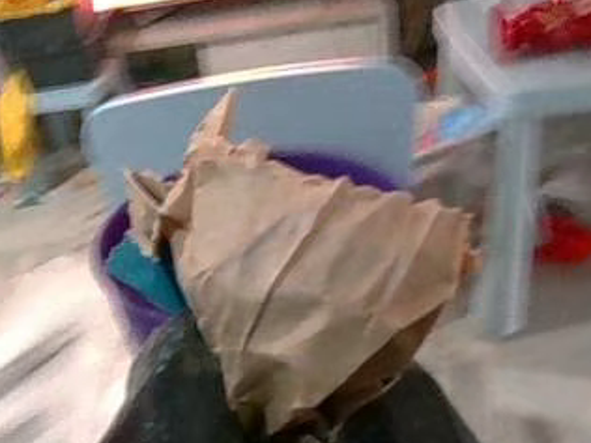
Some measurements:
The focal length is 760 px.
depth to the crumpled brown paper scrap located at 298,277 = 6.9 cm
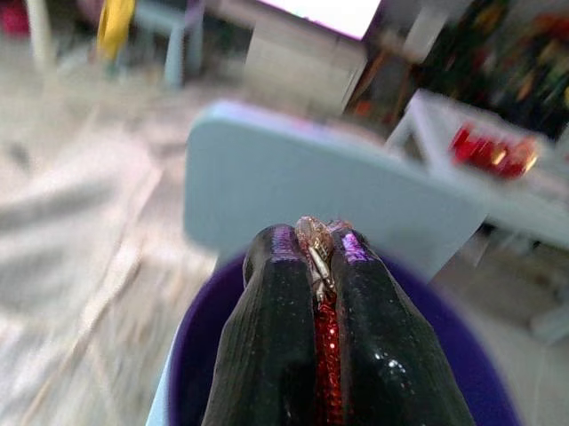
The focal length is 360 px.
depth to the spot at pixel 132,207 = 105.6 cm
